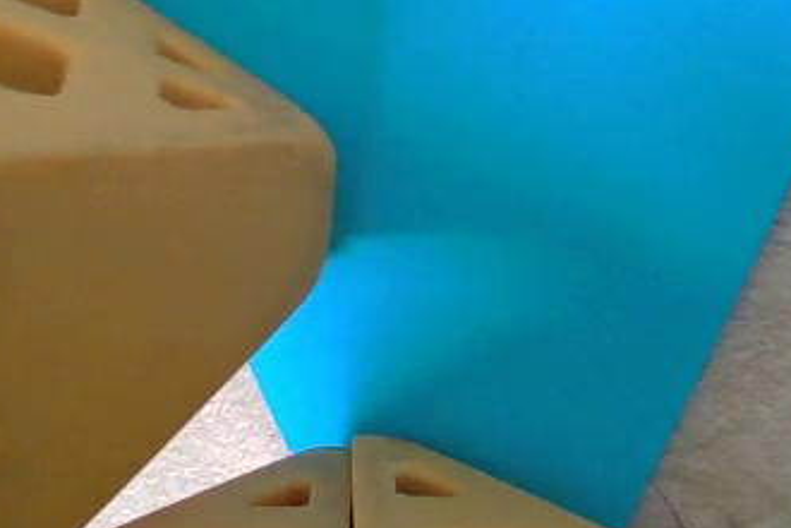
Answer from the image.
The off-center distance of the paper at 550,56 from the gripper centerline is 1.4 centimeters to the right.
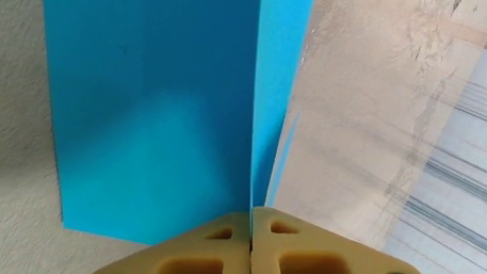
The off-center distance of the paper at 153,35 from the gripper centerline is 1.9 centimeters to the left.
